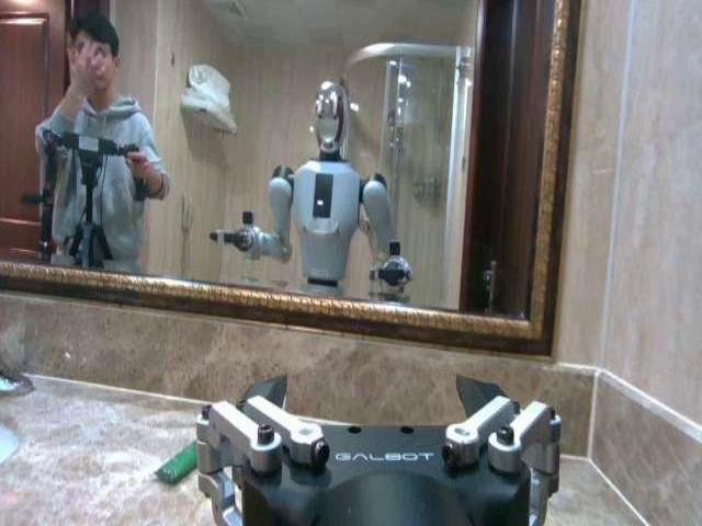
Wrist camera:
- Please compute the straight-line distance between the spot at (343, 349) and the spot at (385, 416).
[1] 12.2 centimeters
[2] 4.1 centimeters
[3] 7.1 centimeters
[4] 21.0 centimeters
- 1
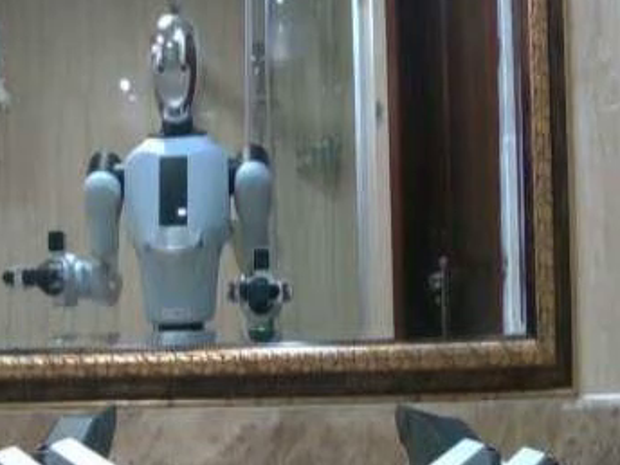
- Please compute the straight-line distance between the spot at (586, 110) and the spot at (60, 127).
[1] 314.0 centimeters
[2] 223.7 centimeters
- 2
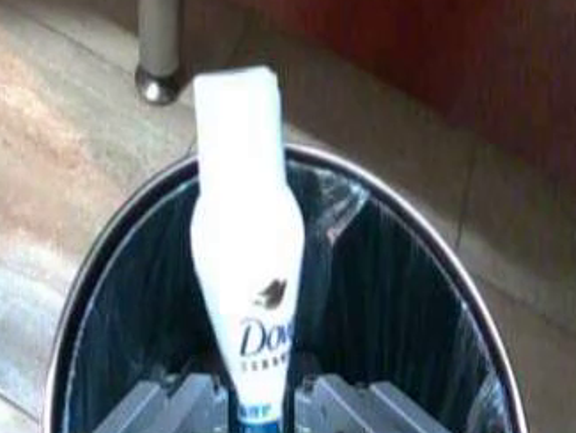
- Please compute the straight-line distance between the spot at (529, 265) and the spot at (284, 62).
[1] 51.0 centimeters
[2] 23.2 centimeters
[3] 34.4 centimeters
- 3
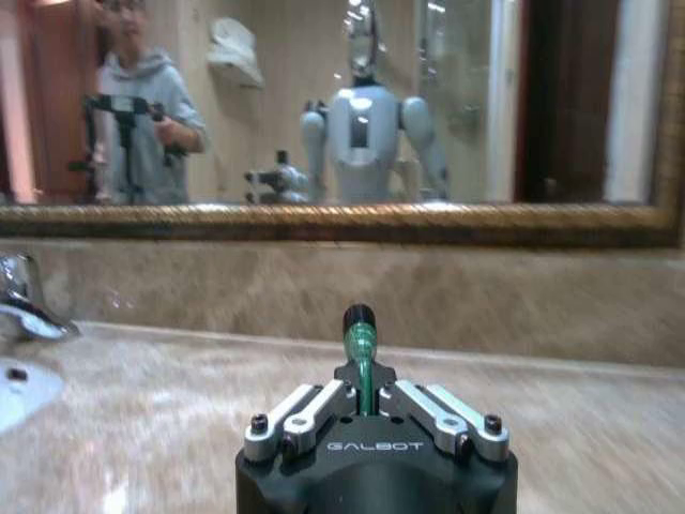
- Please compute the straight-line distance between the spot at (431, 142) and the spot at (249, 46).
[1] 73.8 centimeters
[2] 144.4 centimeters
- 2
